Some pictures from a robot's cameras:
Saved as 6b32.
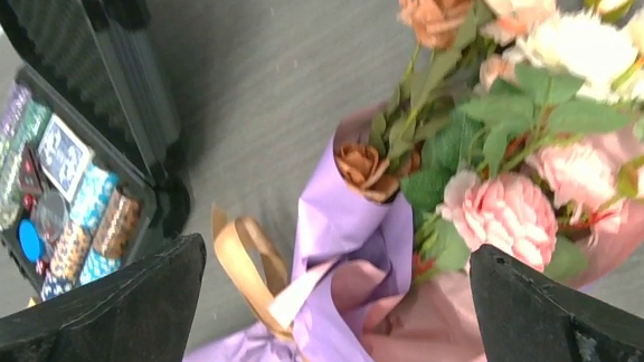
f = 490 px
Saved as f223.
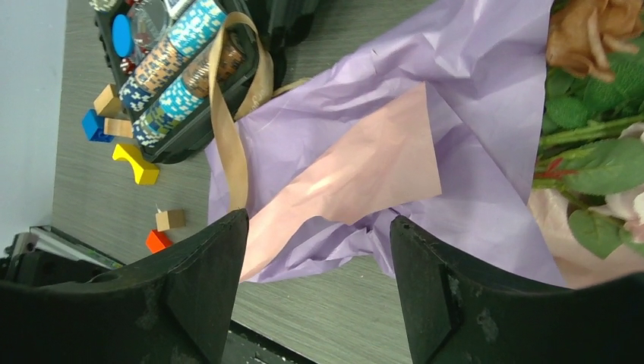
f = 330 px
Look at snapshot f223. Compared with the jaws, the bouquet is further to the right in the image.
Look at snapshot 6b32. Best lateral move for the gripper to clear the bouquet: left.
